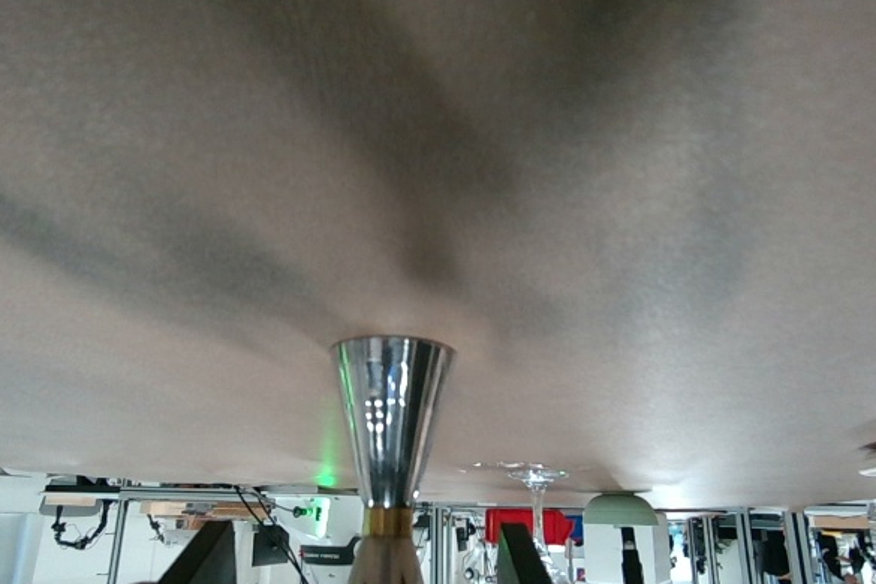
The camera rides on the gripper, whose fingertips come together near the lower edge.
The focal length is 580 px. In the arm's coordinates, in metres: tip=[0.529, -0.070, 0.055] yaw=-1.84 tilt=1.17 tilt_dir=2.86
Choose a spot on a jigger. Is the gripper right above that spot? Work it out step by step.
Jigger: at (390, 417)
Going straight down, the gripper lands at: (365, 567)
Gap right in the picture ≈ 0.006 m
Gap up in the picture ≈ 0.002 m
Picture right, in the arm's axes = (cos(yaw), sin(yaw)) = (cos(-1.84), sin(-1.84)) = (-0.266, -0.964)
Picture up, in the arm's axes = (-sin(yaw), cos(yaw)) = (0.964, -0.266)
Move = gap right × picture right + gap up × picture up = 0.006 × (-0.266, -0.964) + 0.002 × (0.964, -0.266) = (0.000, -0.006) m
New position = tip + move = (0.529, -0.070) + (0.000, -0.006) = (0.529, -0.076) m
Length of the move = √(0.000² + (-0.006)²) = 0.006 m
Lined up (within 0.02 m)? 0.006 < 0.02, so yes
